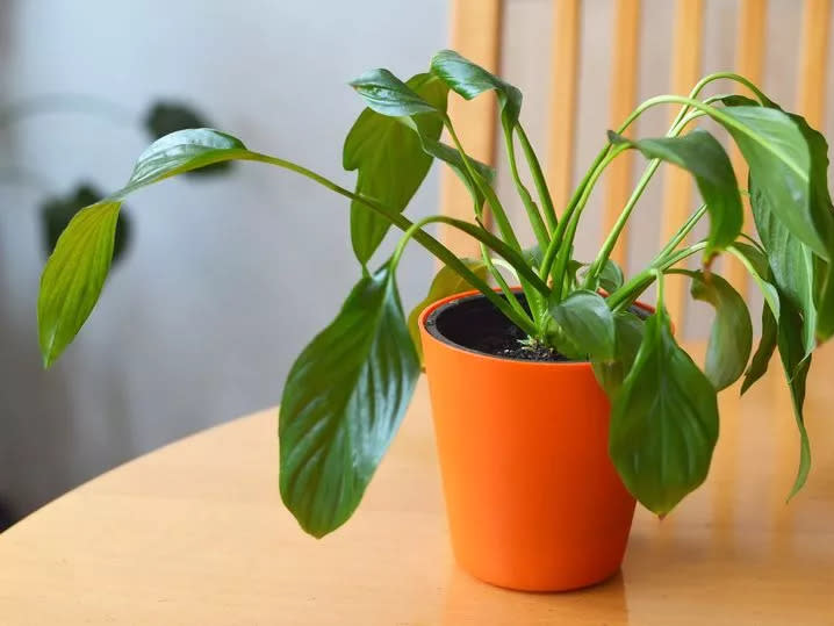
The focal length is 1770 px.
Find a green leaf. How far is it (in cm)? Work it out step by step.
Pixel: (344, 405)
Edge pixels: (304, 529), (386, 266)
Span in pixels = sqrt((386 - 304)^2 + (529 - 266)^2) = 275 px
True span ≈ 13.3 cm
Depth = focal length * true span / span in pixels = 1770 * 13.3 / 275 = 85.6 cm
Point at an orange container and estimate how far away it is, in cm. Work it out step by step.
Pixel: (526, 467)
Edge pixels: (447, 297), (580, 585)
Span in pixels = sqrt((580 - 447)^2 + (585 - 297)^2) = 317 px
True span ≈ 17.4 cm
Depth = focal length * true span / span in pixels = 1770 * 17.4 / 317 = 97.2 cm
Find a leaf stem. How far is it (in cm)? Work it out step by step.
Pixel: (432, 242)
Edge pixels: (246, 151), (546, 293)
Span in pixels = sqrt((546 - 246)^2 + (293 - 151)^2) = 332 px
True span ≈ 17.6 cm
Depth = focal length * true span / span in pixels = 1770 * 17.6 / 332 = 93.8 cm
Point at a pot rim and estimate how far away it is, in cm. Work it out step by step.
Pixel: (486, 355)
Edge pixels: (418, 325), (653, 311)
Span in pixels = sqrt((653 - 418)^2 + (325 - 311)^2) = 235 px
True span ≈ 12.9 cm
Depth = focal length * true span / span in pixels = 1770 * 12.9 / 235 = 97.2 cm
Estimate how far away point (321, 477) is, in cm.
85.5
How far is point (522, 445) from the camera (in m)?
0.96
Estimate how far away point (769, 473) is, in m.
1.17
